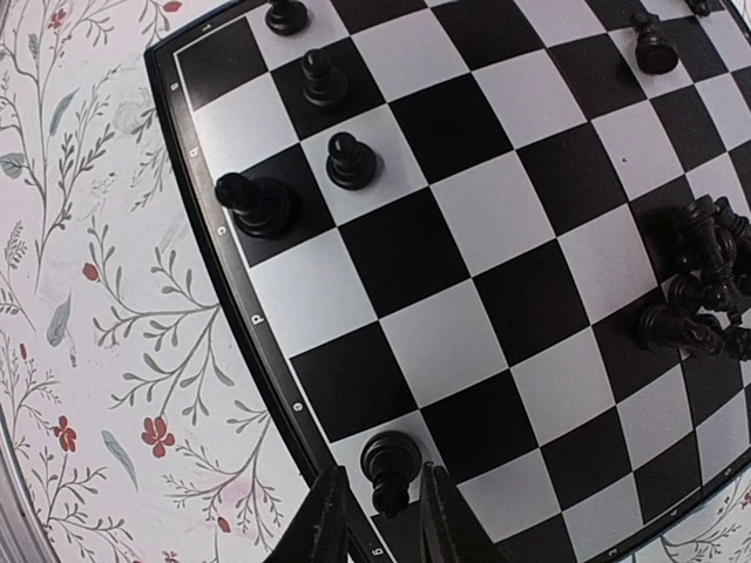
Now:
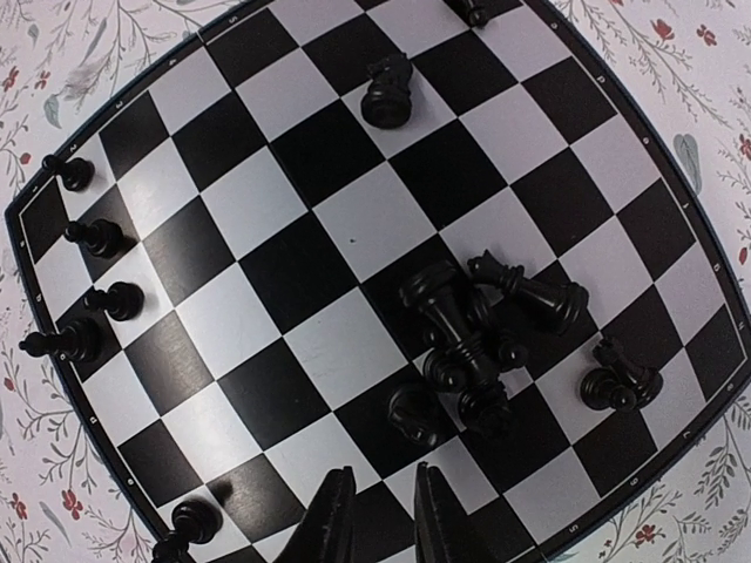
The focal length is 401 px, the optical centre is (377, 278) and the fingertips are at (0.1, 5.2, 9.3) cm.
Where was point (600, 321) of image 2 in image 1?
out of view
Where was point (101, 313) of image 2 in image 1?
[307, 178]
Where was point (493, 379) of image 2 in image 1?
[736, 305]
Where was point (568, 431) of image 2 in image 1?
[744, 373]
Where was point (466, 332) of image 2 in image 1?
[721, 260]
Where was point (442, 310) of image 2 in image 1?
[709, 236]
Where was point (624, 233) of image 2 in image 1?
out of view
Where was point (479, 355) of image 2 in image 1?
[730, 282]
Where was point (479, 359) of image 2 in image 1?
[729, 285]
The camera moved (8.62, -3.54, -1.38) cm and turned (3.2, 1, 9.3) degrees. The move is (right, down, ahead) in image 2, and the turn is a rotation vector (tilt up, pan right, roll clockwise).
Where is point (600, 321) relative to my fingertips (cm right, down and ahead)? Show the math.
In image 1: out of view, so can't triangulate
Depth by eye ≈ 13.2 cm
Right of the camera ≈ 8.2 cm
Down from the camera ≈ 1.6 cm
Offset = (right, down, depth) - fingertips = (8.2, 1.6, 13.2) - (0.1, 5.2, 9.3) = (8.1, -3.6, 3.9) cm
Between the fingers? no
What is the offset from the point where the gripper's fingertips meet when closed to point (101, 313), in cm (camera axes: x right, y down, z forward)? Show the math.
In image 1: (307, 178)
Lens distortion: too large to triangulate
Depth by eye ≈ 14.0 cm
Right of the camera ≈ -11.5 cm
Down from the camera ≈ 1.5 cm
Offset = (right, down, depth) - fingertips = (-11.5, 1.5, 14.0) - (0.1, 5.2, 9.3) = (-11.6, -3.7, 4.7) cm
Between the fingers? no
